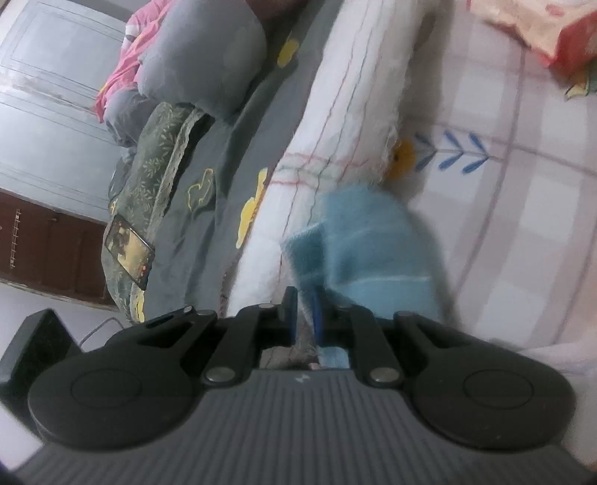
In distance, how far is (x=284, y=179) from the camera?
0.190 m

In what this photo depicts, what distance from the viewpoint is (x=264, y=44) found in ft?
1.050

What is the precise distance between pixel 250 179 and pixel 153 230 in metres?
0.269

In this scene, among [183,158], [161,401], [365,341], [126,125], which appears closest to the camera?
[161,401]

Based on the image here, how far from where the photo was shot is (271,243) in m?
0.183

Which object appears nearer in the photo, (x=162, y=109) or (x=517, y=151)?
(x=517, y=151)

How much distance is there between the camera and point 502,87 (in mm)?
147

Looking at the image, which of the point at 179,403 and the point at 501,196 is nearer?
the point at 179,403

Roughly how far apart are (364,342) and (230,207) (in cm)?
23.3

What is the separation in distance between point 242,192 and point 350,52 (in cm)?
16.4

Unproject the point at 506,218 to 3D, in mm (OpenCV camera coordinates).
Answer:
(128, -10, 142)

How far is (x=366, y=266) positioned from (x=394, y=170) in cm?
10.0

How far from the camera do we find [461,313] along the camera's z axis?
5.95 inches

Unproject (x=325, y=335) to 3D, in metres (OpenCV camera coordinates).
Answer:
(0.007, 0.033, 0.086)

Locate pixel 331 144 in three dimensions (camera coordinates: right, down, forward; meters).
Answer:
(0.017, -0.060, 0.179)

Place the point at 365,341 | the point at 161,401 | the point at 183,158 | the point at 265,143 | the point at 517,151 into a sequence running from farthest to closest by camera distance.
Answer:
the point at 183,158 > the point at 265,143 > the point at 517,151 > the point at 365,341 > the point at 161,401

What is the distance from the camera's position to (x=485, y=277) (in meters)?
0.146

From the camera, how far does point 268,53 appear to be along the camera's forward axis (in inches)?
12.33

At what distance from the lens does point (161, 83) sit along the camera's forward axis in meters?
0.252

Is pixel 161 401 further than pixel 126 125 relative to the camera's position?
No

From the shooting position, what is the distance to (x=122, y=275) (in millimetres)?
460

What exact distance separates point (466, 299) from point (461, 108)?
0.137 meters

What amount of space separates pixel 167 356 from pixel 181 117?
471 millimetres
